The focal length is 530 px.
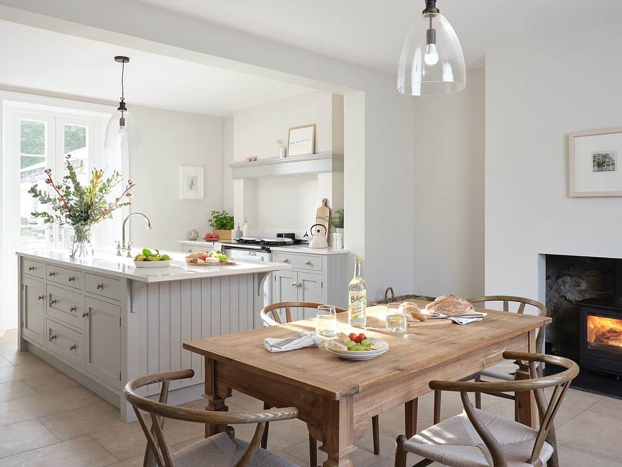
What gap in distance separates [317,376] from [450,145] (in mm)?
3863

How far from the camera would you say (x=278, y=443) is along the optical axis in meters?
2.84

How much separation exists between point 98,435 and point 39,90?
13.5 ft

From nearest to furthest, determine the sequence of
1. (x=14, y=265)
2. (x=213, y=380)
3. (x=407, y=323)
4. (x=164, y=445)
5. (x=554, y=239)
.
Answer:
(x=164, y=445) → (x=213, y=380) → (x=407, y=323) → (x=554, y=239) → (x=14, y=265)

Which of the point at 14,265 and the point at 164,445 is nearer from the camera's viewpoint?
the point at 164,445

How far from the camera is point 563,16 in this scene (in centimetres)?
356

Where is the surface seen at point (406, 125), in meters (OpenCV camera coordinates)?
(0.94, -1.07, 5.21)

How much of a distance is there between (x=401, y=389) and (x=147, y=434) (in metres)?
0.80

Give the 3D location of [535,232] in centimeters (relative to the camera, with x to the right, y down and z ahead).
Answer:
(173, -1, 404)

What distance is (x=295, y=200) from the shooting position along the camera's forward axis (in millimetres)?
6121

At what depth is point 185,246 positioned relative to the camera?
6.56 m

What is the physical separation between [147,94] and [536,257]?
4.30 m

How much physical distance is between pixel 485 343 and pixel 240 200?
490cm

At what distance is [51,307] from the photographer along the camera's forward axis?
4.21m

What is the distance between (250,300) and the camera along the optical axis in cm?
378

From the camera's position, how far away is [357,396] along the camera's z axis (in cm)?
158

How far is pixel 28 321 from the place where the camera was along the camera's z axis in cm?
465

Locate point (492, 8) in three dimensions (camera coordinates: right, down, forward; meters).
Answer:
(1.19, -1.48, 3.44)

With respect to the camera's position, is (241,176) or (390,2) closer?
(390,2)

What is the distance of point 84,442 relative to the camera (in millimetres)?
2892

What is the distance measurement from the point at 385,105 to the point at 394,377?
3.78 metres

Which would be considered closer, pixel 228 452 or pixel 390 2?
pixel 228 452

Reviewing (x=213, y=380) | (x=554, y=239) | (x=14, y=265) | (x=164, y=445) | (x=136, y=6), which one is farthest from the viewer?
(x=14, y=265)
